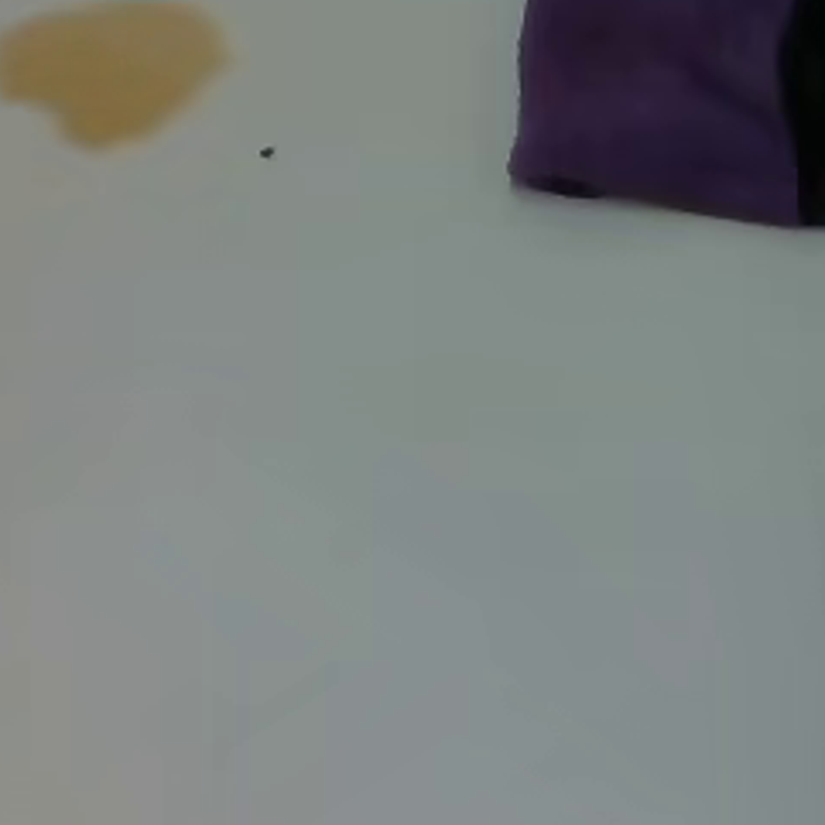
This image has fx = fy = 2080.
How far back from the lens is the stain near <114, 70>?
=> about 0.614 metres
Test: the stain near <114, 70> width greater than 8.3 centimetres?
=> no
